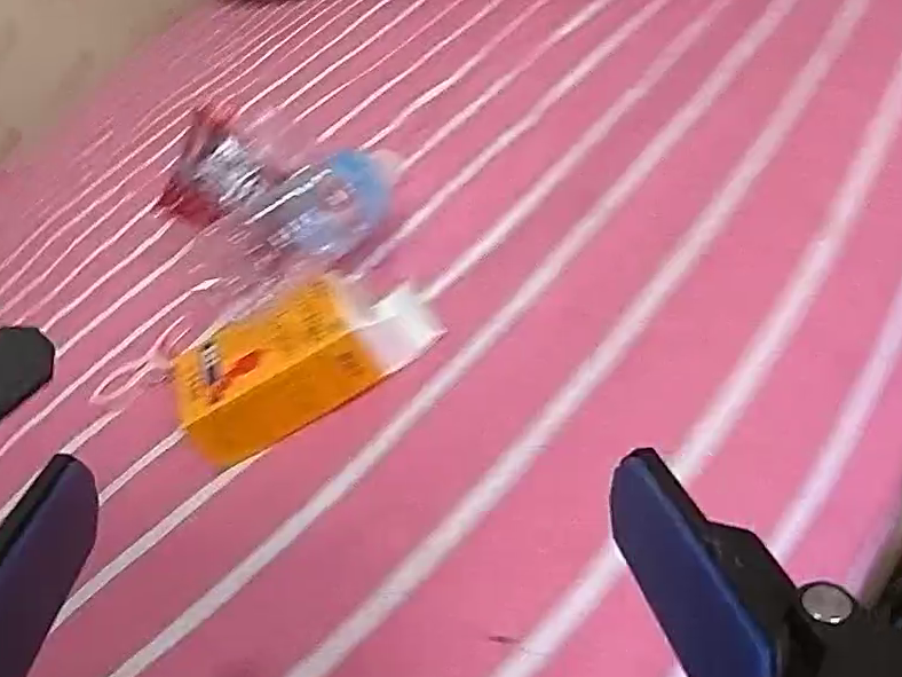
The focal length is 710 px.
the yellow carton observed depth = 37 centimetres
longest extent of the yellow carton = 16 centimetres
